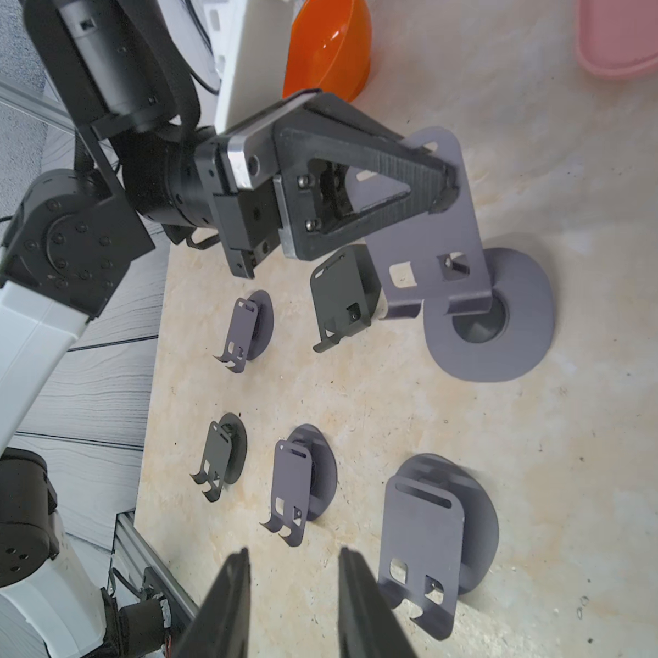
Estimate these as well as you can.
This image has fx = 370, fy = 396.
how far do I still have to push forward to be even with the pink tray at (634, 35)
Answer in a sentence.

The axial distance from the jaws to the pink tray at (634, 35) is 20.3 cm.

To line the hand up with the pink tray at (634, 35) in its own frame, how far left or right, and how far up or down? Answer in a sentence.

To center the pink tray at (634, 35) on the tool axis, the gripper moves 19.1 cm to the right and 14.4 cm up.

